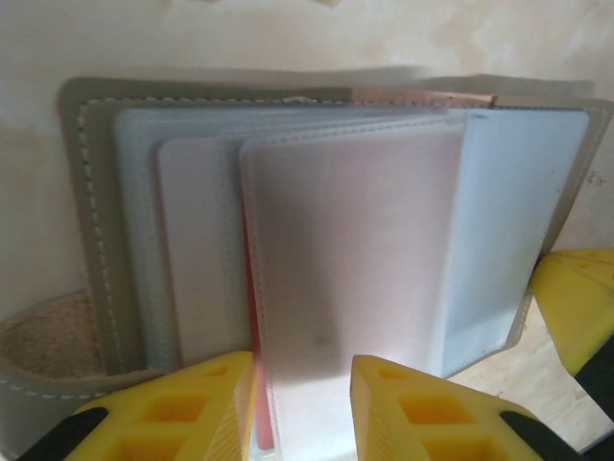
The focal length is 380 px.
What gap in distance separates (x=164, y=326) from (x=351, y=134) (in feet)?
0.186

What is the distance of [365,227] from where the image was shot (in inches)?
3.59

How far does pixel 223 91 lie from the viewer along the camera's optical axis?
0.251ft

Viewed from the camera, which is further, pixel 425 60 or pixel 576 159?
pixel 576 159

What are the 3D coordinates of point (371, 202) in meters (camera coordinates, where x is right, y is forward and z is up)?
(0.017, 0.089, 0.007)

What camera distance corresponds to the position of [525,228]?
126 millimetres

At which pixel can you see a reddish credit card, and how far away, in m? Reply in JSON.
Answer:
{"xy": [252, 317], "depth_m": 0.087}

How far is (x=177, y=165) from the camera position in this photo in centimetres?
6.9

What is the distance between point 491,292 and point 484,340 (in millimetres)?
22

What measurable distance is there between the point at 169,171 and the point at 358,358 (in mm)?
58

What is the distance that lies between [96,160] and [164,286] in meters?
0.027

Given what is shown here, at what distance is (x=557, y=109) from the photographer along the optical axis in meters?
0.112

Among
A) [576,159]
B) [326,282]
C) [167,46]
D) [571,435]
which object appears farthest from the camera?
[571,435]

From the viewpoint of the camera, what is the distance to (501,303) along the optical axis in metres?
0.137

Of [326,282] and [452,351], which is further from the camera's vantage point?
[452,351]

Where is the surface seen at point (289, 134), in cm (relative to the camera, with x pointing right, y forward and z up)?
(-0.2, 7.5, 2.0)

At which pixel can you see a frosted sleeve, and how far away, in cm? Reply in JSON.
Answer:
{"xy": [354, 250], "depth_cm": 9.2}

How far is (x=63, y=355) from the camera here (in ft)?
0.257

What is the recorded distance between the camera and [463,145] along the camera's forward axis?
0.098 meters
